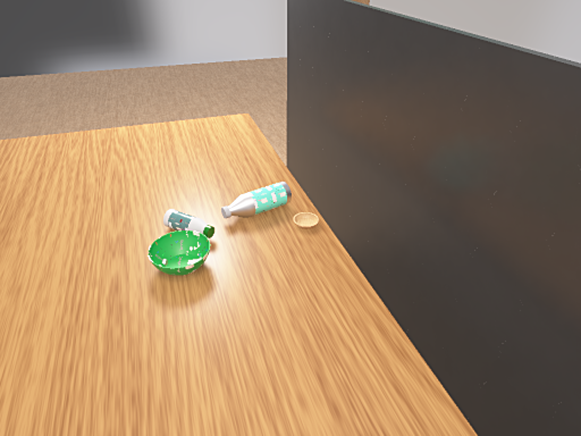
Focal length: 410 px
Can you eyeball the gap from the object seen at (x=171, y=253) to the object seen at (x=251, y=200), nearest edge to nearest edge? 10.7 cm
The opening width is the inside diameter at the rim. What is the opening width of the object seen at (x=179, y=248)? 12.9 cm
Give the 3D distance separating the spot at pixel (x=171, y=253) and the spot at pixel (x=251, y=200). 23.8 cm
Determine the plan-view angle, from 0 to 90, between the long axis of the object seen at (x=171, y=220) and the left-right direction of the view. 28 degrees
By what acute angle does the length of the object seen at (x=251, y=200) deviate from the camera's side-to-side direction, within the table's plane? 34 degrees
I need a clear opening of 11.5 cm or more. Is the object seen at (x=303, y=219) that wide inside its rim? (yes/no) no
